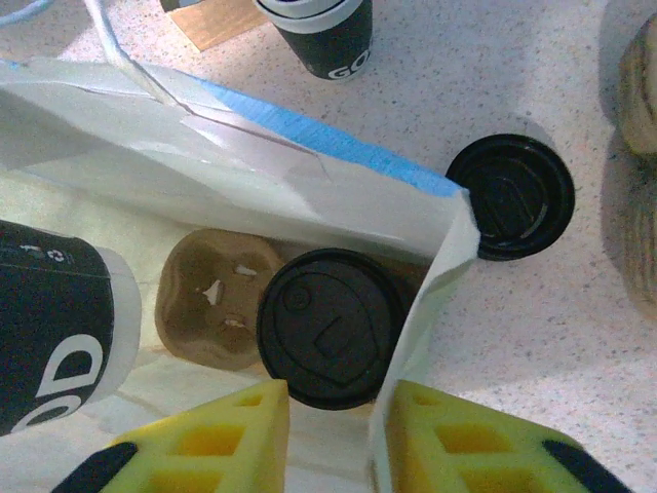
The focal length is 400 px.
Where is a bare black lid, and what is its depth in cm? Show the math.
Pixel: (510, 195)
Opposite edges: (492, 136), (539, 252)
Apparent size = √((539 − 492)² + (252 − 136)²) = 125 px
True size ≈ 8.9 cm
Depth = focal length × true size ÷ apparent size = 400 × 8.9 ÷ 125 = 28.5 cm
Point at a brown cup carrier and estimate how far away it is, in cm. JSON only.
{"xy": [210, 298], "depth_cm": 31.9}
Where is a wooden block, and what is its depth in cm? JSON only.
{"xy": [221, 21], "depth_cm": 36.2}
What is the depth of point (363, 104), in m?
0.355
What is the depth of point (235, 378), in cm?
28.8
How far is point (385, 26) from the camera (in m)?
0.359
